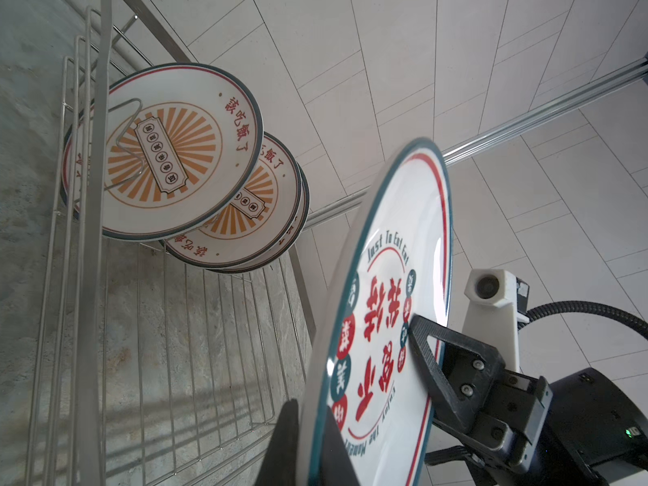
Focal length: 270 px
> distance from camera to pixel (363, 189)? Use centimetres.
The camera is 88.9 cm from pixel (363, 189).
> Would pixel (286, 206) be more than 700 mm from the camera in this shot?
No.
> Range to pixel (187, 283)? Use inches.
Somewhere near 13.1 in.
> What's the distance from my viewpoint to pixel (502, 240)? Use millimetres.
I'd estimate 744 mm.
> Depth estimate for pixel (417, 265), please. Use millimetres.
Looks like 185 mm.
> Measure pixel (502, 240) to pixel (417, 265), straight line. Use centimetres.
I'd say 68.3 cm.
